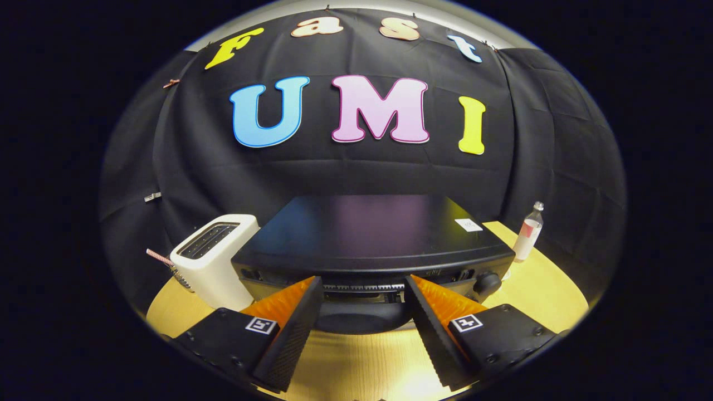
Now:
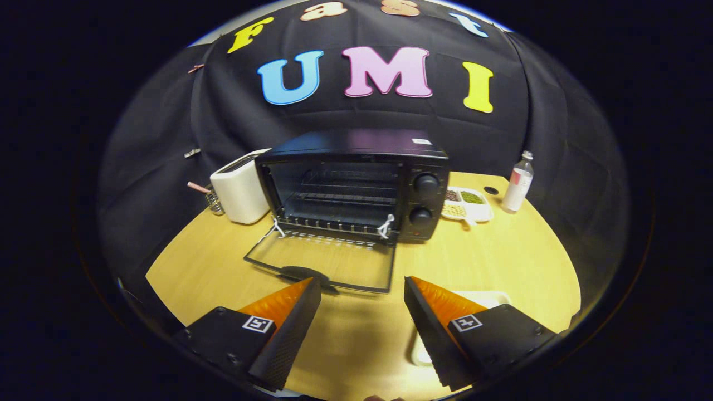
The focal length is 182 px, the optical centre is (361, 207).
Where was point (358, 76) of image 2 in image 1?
[349, 114]
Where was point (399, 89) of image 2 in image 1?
[394, 133]
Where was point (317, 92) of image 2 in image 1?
[298, 133]
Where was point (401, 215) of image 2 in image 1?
hidden
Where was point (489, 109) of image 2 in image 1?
[481, 150]
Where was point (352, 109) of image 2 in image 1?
[340, 159]
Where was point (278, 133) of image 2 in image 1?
[249, 186]
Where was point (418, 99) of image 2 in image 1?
[414, 146]
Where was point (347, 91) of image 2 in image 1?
[335, 134]
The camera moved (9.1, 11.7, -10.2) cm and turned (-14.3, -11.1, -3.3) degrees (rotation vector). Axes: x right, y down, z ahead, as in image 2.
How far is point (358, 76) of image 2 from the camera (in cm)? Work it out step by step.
Same point in image 1: (349, 114)
Lens distortion: too large to triangulate
Depth ≈ 54.7 cm
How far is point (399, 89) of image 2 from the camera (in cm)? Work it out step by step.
Same point in image 1: (394, 133)
Lens distortion: too large to triangulate
Depth ≈ 57.5 cm
